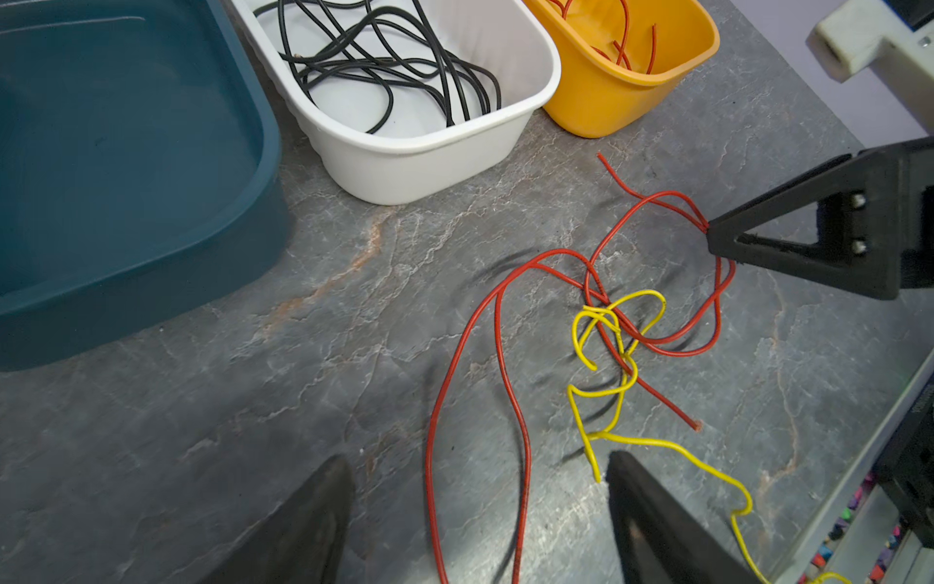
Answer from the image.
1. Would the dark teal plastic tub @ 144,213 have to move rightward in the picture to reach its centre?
Yes.
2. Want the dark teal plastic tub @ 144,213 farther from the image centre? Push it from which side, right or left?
Right.
